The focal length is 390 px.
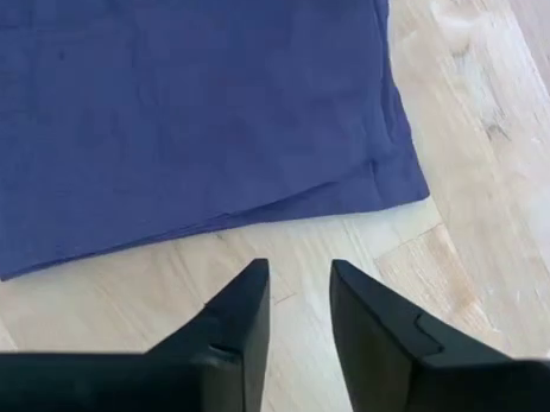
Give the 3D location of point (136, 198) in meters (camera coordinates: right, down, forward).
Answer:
(-0.072, -0.004, 0.197)

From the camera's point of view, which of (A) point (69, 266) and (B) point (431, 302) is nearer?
(A) point (69, 266)

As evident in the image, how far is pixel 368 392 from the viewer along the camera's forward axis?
7.7 cm

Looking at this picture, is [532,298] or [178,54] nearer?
[178,54]

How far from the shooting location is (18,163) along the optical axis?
0.620 feet

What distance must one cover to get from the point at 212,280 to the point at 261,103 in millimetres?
98

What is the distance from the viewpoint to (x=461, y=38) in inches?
8.79

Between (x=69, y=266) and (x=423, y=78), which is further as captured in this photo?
(x=423, y=78)

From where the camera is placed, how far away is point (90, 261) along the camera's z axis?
0.20 meters

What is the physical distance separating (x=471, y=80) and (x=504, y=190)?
0.220ft

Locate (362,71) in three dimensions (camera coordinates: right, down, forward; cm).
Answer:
(4.8, -7.4, 21.4)

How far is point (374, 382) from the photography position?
0.07m

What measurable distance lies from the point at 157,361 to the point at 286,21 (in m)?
0.21

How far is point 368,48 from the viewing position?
215 mm

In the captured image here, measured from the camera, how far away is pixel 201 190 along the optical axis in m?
0.20

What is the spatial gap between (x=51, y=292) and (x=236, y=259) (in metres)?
0.10

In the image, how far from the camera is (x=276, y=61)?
20.8 cm

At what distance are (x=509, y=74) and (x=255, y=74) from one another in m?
0.15

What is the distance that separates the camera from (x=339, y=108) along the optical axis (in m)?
0.21

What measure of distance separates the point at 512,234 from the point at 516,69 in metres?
0.10

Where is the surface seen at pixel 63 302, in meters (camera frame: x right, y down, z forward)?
(-0.108, 0.049, 0.193)
